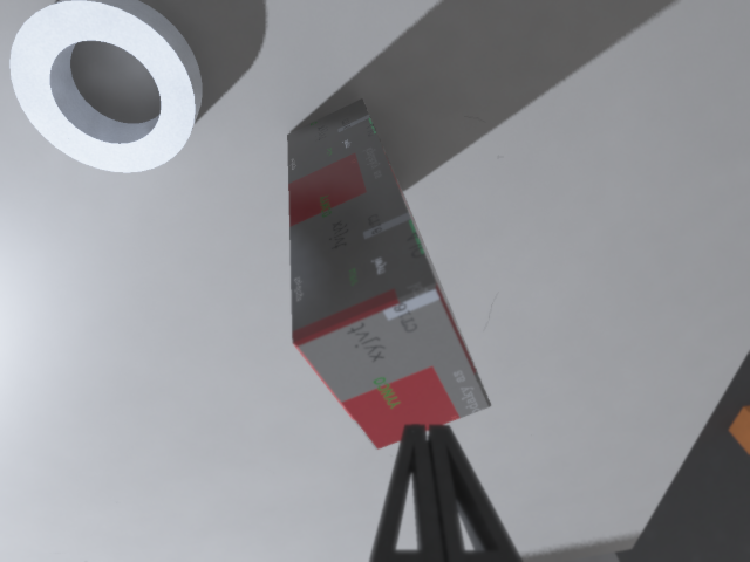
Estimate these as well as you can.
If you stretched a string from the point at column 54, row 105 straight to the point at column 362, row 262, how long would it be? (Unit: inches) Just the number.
4.7
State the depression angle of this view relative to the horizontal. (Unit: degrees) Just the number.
52
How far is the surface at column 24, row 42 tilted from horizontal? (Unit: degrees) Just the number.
0
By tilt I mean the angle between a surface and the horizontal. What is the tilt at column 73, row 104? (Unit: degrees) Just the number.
90
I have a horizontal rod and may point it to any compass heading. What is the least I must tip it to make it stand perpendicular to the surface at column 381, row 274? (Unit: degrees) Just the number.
0
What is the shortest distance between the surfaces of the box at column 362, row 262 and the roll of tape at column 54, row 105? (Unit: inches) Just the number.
1.3
